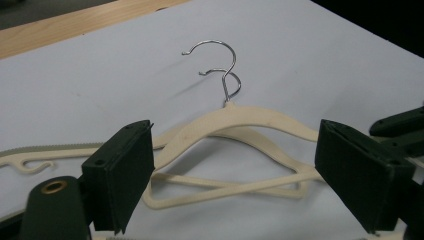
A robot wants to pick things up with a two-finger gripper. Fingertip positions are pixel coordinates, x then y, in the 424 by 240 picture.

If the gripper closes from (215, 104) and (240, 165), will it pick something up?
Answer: Yes

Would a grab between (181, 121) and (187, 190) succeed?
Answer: Yes

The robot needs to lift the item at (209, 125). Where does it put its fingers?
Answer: [[200, 114], [243, 158]]

